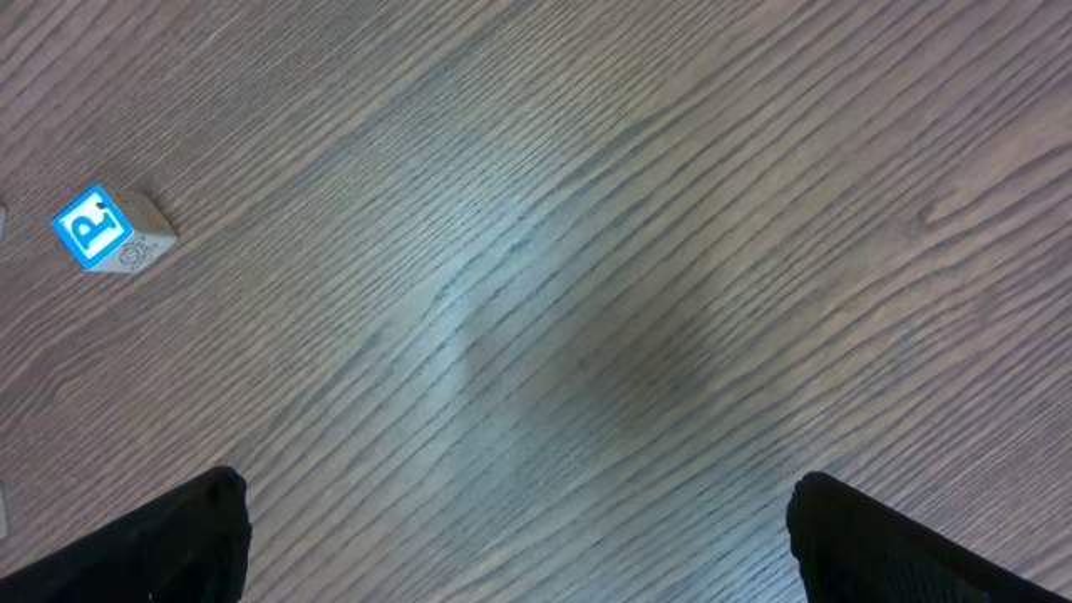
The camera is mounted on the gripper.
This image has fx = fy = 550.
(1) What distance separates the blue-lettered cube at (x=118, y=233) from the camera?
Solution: Looks like 25 centimeters.
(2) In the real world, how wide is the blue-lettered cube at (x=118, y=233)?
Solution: Something like 4 centimeters.
